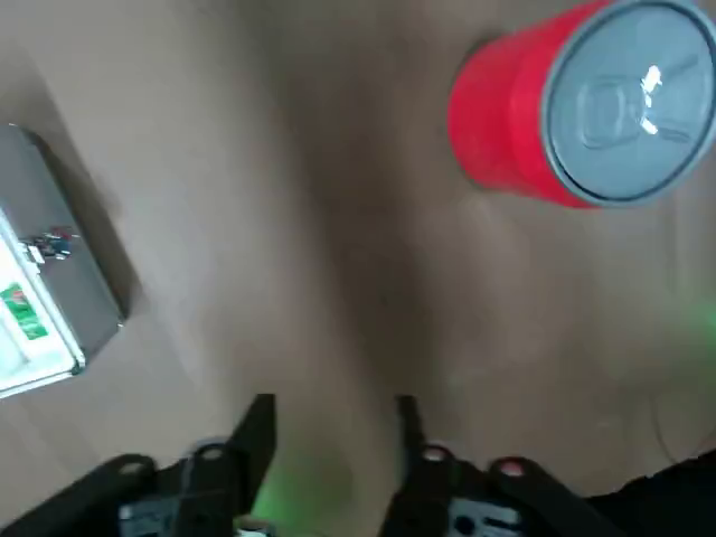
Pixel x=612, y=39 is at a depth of 13.1 inches.
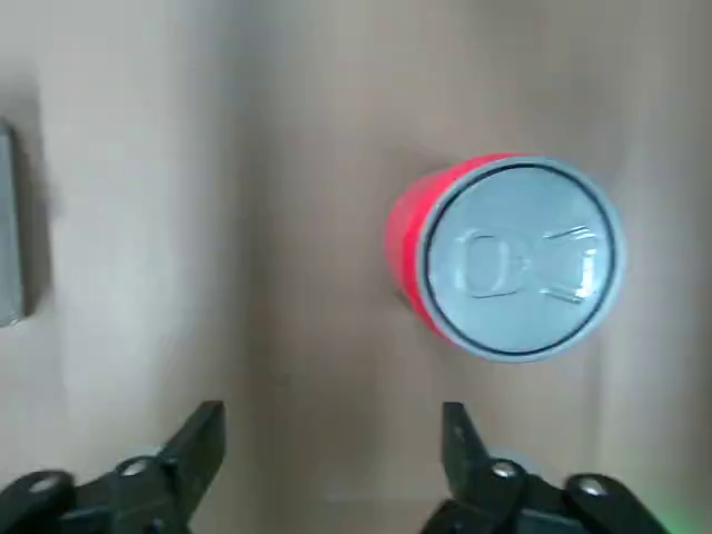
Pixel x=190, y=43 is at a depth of 20.0 inches.
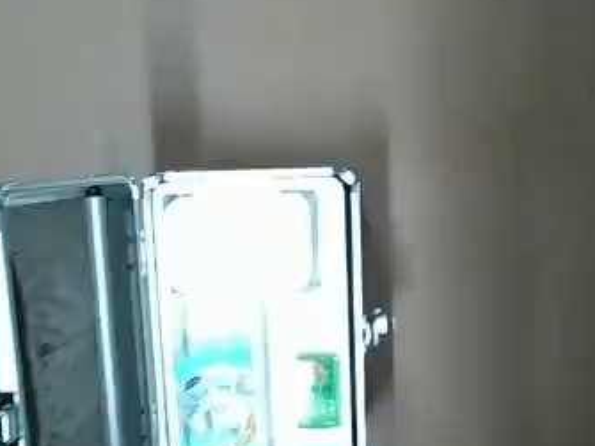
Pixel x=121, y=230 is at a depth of 20.5 inches.
